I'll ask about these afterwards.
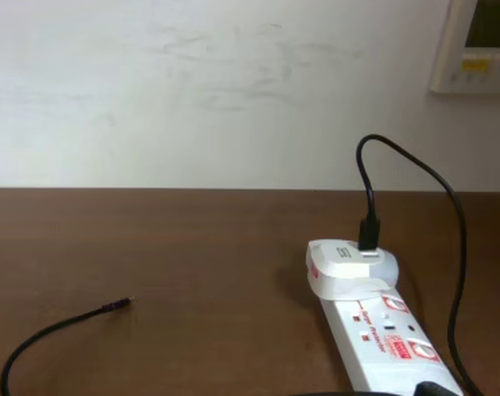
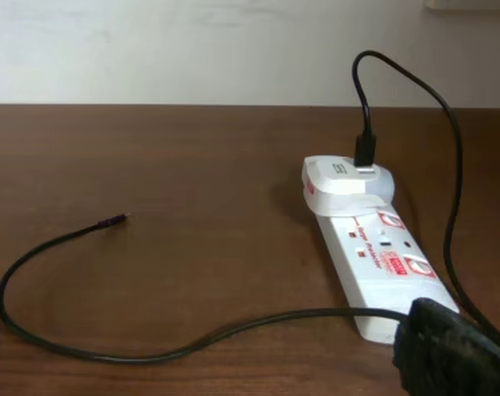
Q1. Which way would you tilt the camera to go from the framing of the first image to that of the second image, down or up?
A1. down

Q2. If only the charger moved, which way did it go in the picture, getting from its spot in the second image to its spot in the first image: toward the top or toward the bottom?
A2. toward the bottom

